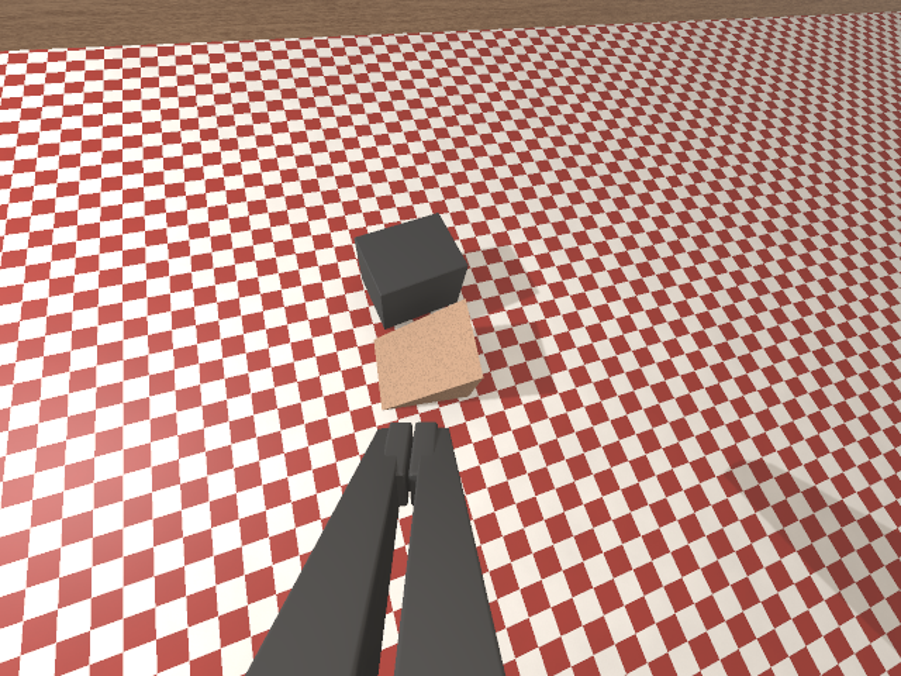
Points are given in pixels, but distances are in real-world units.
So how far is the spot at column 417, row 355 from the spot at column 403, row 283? 59 mm
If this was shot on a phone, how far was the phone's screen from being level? 23°
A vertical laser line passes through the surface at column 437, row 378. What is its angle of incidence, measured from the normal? 39°
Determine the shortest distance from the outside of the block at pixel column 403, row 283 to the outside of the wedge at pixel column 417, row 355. 8 mm
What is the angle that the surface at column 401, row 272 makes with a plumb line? 90°
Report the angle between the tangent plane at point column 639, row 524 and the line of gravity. 90°
